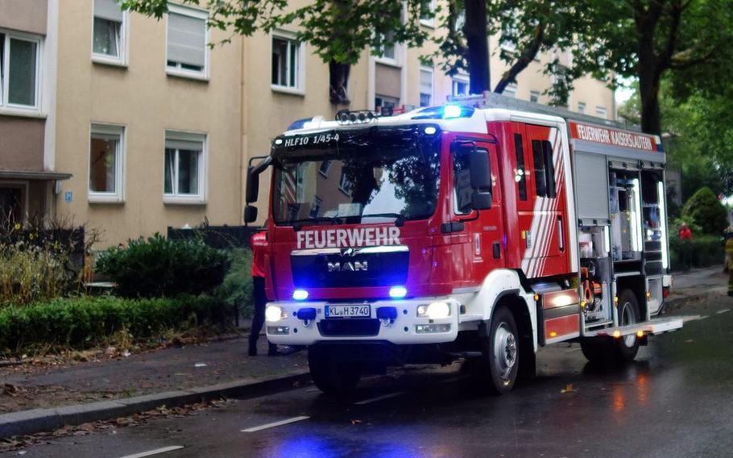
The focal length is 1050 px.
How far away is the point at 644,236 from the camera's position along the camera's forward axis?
14.1 metres

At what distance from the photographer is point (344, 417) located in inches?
385

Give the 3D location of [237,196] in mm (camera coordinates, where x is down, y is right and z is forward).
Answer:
(-862, -3416, 27641)

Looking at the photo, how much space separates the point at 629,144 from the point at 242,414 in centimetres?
676

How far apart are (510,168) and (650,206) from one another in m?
4.38

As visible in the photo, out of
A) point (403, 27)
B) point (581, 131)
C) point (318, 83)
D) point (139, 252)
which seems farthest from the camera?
point (318, 83)

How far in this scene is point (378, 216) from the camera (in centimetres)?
1006

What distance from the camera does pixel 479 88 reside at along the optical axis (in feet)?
58.9

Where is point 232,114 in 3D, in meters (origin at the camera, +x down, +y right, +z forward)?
(-2.99, -3.52, 27.42)

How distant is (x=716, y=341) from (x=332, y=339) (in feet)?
25.1

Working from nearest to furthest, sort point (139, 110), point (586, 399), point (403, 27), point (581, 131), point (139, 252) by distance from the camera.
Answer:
point (586, 399) → point (581, 131) → point (139, 252) → point (403, 27) → point (139, 110)

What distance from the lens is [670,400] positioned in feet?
32.6

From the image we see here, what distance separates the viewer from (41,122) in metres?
22.7

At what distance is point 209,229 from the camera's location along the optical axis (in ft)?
65.4

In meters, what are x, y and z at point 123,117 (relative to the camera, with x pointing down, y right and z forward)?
(-2.62, -5.69, 24.53)

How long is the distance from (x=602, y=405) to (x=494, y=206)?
2.24 metres

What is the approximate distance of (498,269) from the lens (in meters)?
10.6

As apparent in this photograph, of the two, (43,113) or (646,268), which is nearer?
(646,268)

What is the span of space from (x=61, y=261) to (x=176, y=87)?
457 inches

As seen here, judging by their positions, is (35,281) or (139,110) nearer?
(35,281)

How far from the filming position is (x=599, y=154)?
13.0 meters

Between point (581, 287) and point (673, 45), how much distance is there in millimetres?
13472

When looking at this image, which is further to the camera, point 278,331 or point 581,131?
point 581,131
